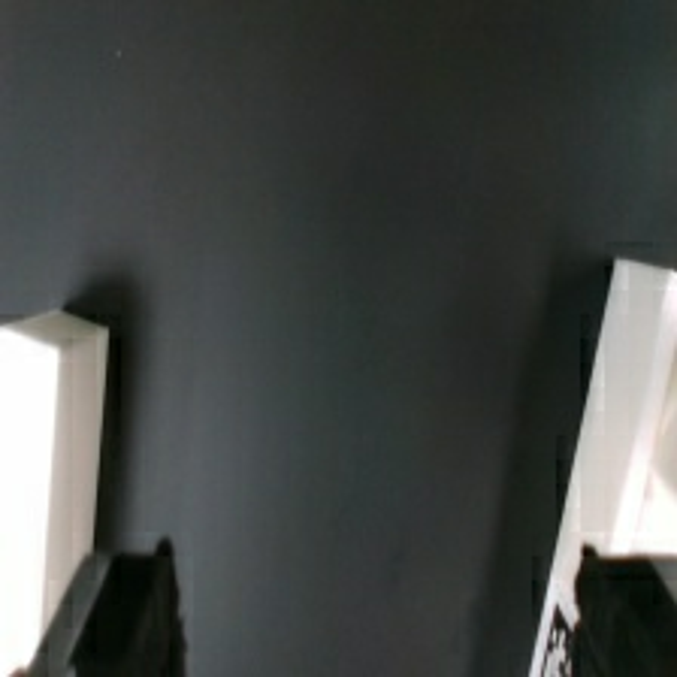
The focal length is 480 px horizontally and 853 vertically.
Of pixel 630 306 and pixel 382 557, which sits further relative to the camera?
pixel 382 557

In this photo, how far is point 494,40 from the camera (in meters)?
0.171

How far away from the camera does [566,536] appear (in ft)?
0.583

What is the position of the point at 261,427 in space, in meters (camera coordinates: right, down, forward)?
(-0.032, 0.021, 0.184)

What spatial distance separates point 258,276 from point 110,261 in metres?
0.057

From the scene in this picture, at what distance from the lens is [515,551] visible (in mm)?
182

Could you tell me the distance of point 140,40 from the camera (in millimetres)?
177

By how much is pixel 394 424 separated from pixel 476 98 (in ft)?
0.241

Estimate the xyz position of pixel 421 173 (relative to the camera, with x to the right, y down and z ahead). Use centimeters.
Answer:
(2.9, -3.3, 17.5)

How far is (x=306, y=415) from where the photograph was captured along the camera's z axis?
18.3cm

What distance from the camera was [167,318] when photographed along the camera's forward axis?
18.3 centimetres

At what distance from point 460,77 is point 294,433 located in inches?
3.79

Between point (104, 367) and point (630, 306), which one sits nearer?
point (630, 306)

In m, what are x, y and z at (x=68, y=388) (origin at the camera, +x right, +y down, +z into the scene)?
(-0.094, 0.011, 0.164)

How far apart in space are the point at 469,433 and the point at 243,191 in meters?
0.099

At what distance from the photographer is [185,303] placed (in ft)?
0.599

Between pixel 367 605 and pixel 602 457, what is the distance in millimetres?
91

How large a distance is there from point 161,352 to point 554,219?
149 mm

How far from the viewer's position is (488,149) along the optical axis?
0.173 meters

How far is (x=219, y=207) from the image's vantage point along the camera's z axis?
17.9cm
